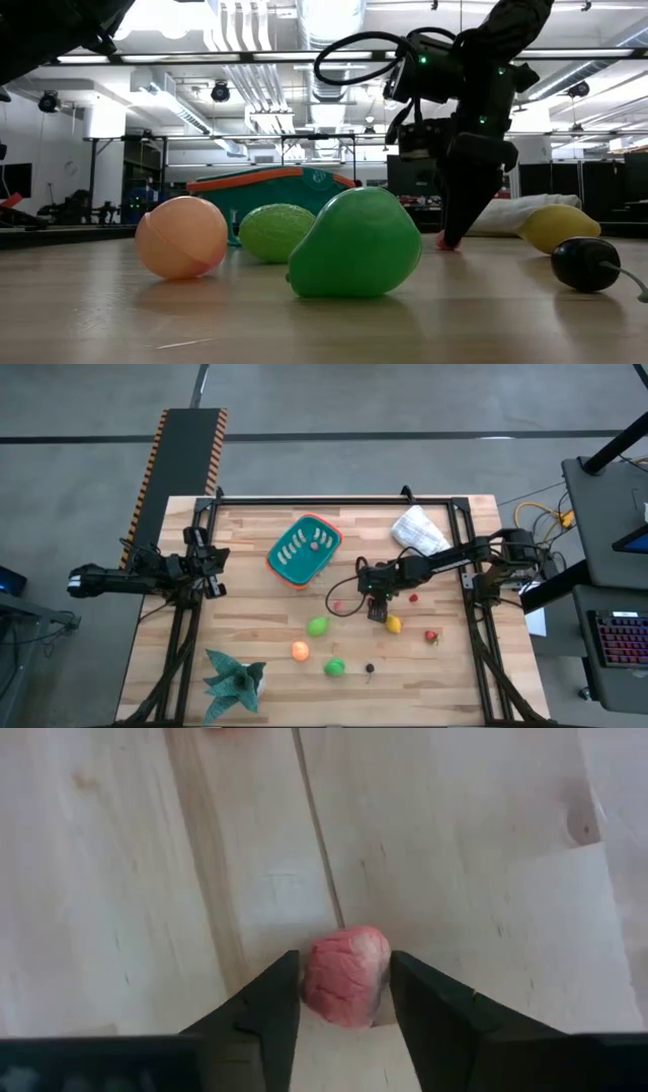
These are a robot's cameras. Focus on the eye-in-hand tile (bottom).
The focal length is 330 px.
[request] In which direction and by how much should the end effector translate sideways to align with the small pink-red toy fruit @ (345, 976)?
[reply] Left by 0.4 cm
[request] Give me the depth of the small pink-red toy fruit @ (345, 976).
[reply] 9.7 cm
